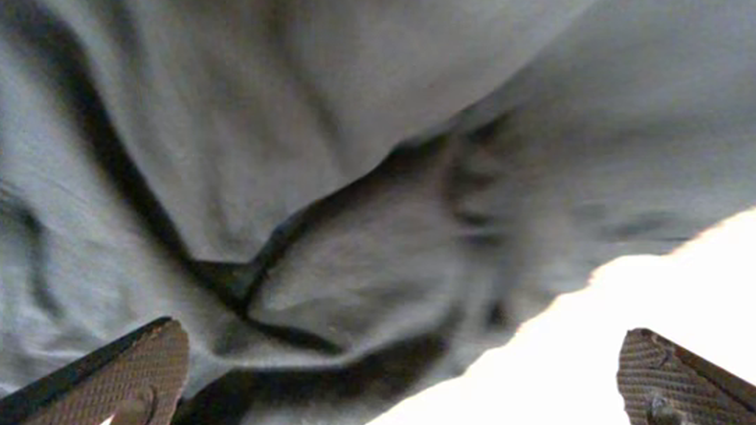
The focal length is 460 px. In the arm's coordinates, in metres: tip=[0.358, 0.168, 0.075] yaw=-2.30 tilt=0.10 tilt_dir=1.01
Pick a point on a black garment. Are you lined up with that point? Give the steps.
Black garment: at (325, 138)
Going straight down, the gripper lands at: (420, 216)
Offset right in the picture ≈ -0.025 m
Offset up in the picture ≈ 0.028 m
Picture right, in the arm's axes = (cos(yaw), sin(yaw)) = (cos(-2.30), sin(-2.30)) = (-0.666, -0.746)
Picture up, in the arm's axes = (-sin(yaw), cos(yaw)) = (0.746, -0.666)
Move = offset right · picture right + offset up · picture up = -0.025 · (-0.666, -0.746) + 0.028 · (0.746, -0.666) = (0.038, 0.000) m
Goal = tip + move = (0.358, 0.168) + (0.038, 0.000) = (0.396, 0.168) m
Length of the move = √(0.038² + 0.000²) = 0.038 m
Lined up (within 0.02 m)? 0.038 ≥ 0.02, so no
